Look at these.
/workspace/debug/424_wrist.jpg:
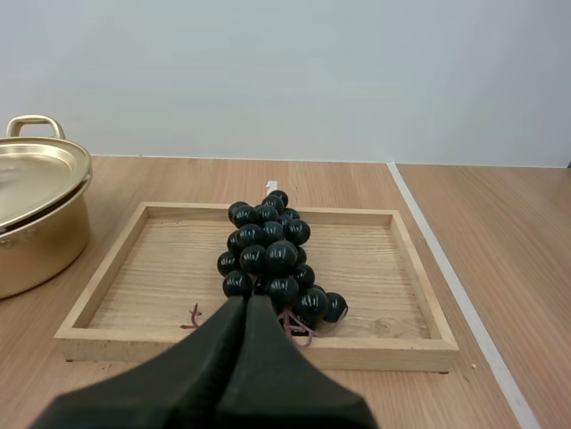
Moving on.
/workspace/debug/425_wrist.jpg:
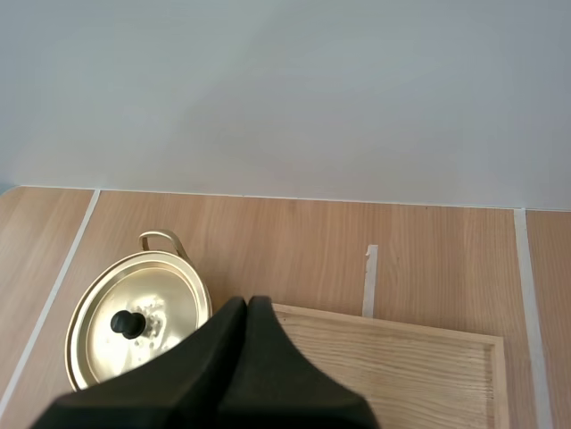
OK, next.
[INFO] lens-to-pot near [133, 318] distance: 14 inches
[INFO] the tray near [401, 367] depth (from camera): 14 inches
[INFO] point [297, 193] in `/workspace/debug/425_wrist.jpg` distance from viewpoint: 18 inches
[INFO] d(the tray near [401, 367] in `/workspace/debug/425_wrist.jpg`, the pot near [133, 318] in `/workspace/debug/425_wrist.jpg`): 11 inches
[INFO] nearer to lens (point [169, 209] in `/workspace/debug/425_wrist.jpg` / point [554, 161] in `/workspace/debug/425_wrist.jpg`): point [554, 161] in `/workspace/debug/425_wrist.jpg`
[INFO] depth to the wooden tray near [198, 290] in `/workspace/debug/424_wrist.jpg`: 11 inches
